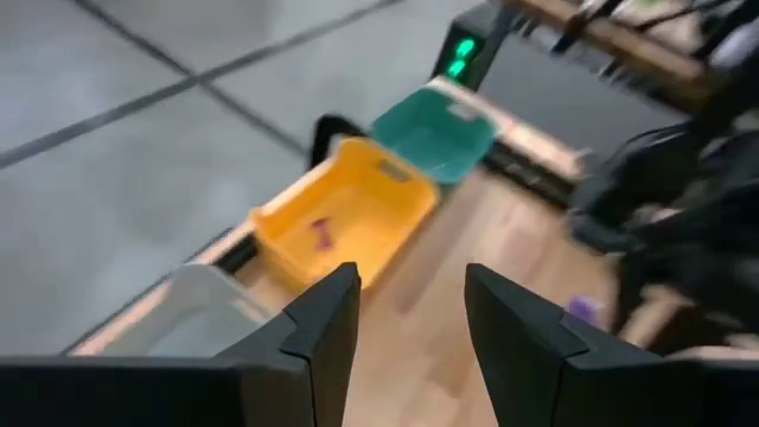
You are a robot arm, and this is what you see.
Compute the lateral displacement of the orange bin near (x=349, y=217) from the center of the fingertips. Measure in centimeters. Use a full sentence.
Centering the tool tip on the orange bin near (x=349, y=217) calls for a sideways translation of 5.5 cm left.
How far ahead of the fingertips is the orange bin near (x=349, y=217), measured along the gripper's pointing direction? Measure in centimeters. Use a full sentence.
The gripper's remaining advance to be level with the orange bin near (x=349, y=217) is 38.0 cm.
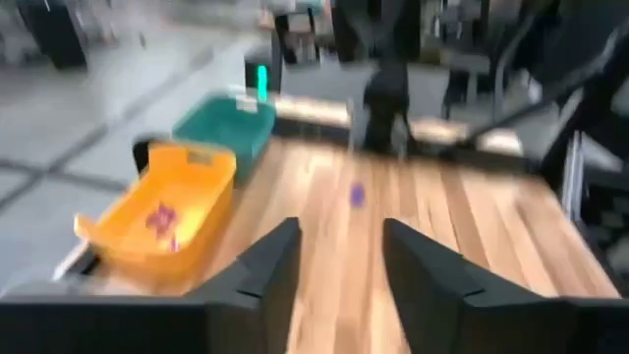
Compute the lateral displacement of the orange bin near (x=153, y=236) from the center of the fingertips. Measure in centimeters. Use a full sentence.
Centering the tool tip on the orange bin near (x=153, y=236) calls for a sideways translation of 24.3 cm left.
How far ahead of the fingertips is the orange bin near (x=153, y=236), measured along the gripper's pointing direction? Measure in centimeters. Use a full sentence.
The gripper's remaining advance to be level with the orange bin near (x=153, y=236) is 29.9 cm.
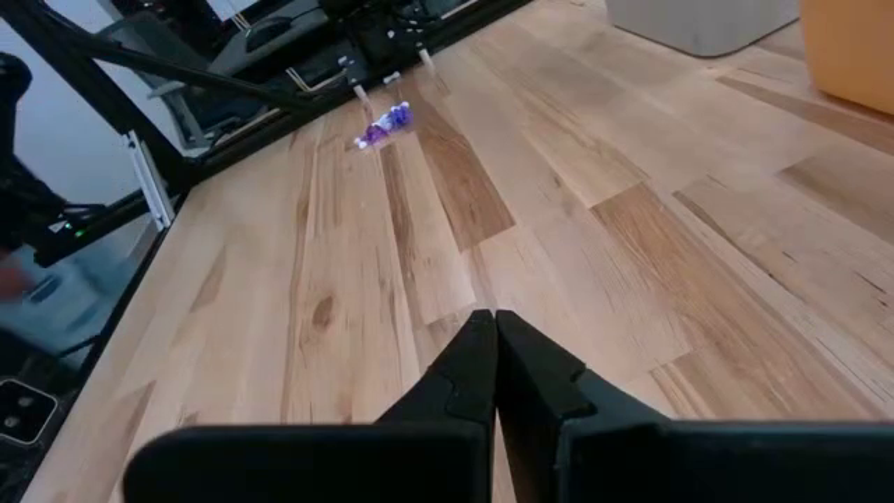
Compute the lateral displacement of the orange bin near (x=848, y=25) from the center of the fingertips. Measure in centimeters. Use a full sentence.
Centering the tool tip on the orange bin near (x=848, y=25) calls for a sideways translation of 18.0 cm right.
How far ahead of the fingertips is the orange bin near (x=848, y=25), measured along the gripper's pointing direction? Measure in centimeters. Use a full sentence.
The gripper's remaining advance to be level with the orange bin near (x=848, y=25) is 14.7 cm.
